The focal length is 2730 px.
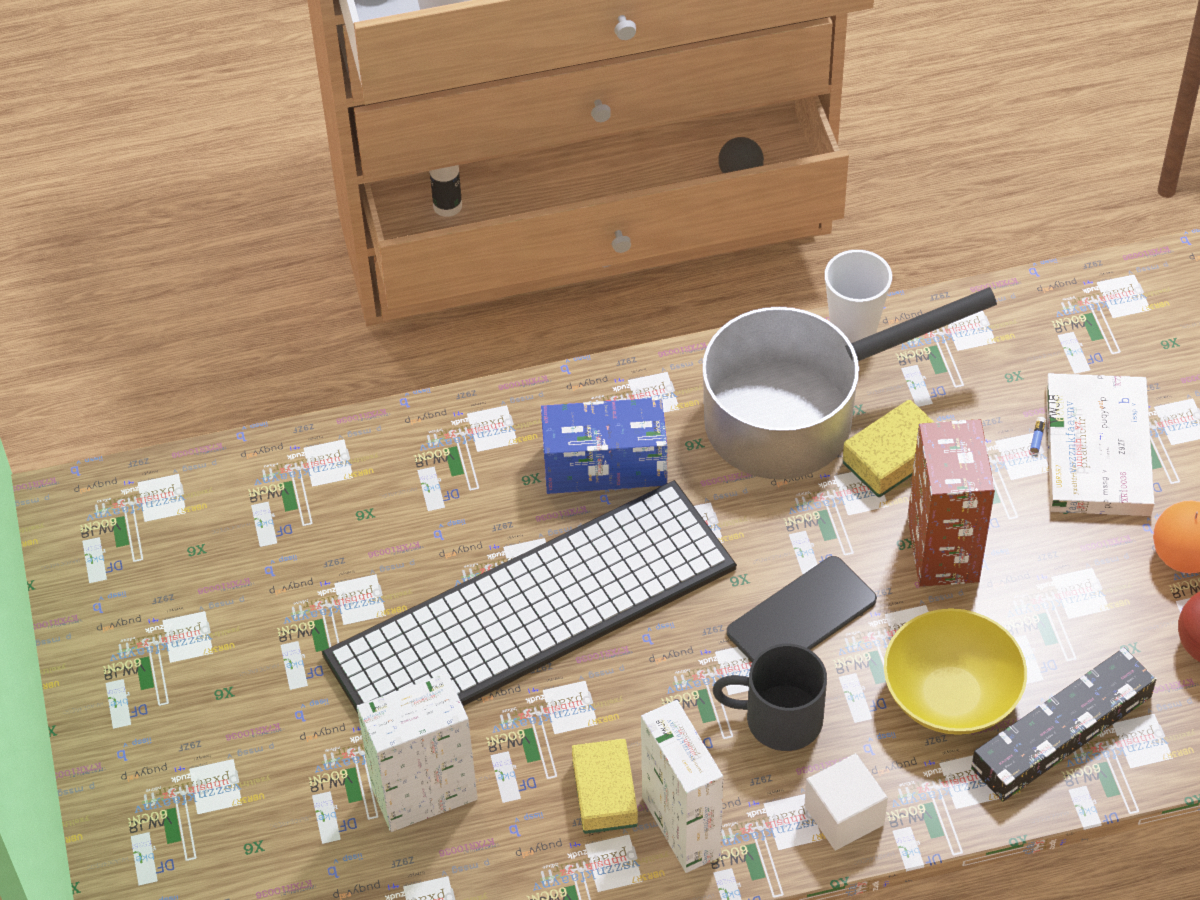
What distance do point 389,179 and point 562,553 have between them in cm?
121.8

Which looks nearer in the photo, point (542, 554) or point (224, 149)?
point (542, 554)

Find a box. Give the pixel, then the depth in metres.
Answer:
(1063, 724), 2.784 metres

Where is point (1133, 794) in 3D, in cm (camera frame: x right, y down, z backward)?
(54.2, 35.0, -277.7)

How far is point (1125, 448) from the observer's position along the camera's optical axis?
3002 mm

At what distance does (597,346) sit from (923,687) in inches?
52.47

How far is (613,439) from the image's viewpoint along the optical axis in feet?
9.71

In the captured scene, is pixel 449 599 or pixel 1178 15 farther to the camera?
pixel 1178 15

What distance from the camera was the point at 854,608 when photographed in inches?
114.41

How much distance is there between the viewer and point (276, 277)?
13.672 ft

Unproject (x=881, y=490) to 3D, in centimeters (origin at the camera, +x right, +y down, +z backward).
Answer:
(30.8, 4.4, -298.9)

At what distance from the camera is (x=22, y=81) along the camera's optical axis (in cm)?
442.1

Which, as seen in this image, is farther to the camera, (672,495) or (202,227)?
(202,227)

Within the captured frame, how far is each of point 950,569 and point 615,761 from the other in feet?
1.40

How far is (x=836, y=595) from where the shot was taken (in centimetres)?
291.6

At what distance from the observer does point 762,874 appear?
2733mm

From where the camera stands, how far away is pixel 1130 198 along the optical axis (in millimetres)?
4226

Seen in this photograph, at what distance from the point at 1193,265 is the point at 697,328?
3.474ft
